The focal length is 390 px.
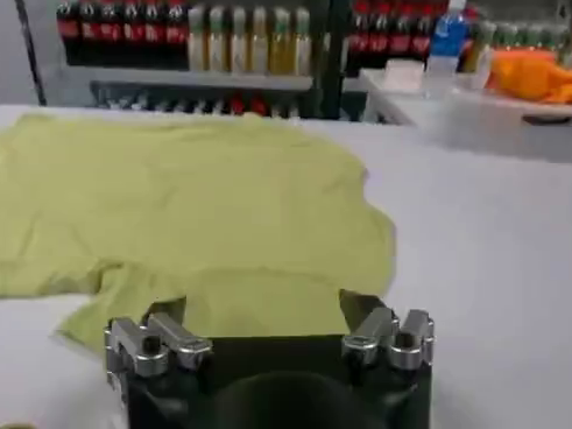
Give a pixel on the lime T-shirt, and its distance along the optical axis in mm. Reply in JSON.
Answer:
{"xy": [147, 209], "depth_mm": 382}

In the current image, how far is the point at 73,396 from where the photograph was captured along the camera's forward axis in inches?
8.03

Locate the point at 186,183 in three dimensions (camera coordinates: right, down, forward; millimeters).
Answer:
(-115, -35, 438)

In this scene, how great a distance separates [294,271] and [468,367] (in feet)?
0.454

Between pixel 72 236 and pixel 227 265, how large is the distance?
145mm

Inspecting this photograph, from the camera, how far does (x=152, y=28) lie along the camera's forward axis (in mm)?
1261

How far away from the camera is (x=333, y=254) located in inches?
13.51

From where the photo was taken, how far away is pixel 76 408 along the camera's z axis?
0.198 m

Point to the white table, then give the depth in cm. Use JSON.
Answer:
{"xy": [508, 246], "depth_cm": 38.0}

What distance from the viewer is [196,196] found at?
41.3cm

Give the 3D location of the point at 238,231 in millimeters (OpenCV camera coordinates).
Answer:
(-46, 16, 364)

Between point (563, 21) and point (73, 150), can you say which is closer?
point (73, 150)

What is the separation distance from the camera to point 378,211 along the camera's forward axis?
418 mm

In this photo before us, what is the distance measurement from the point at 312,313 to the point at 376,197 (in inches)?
8.17

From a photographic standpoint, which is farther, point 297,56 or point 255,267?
point 297,56

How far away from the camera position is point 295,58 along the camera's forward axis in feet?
4.368

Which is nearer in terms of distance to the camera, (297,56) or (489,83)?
(489,83)

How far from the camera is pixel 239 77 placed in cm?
131.5

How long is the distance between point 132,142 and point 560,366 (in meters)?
0.521
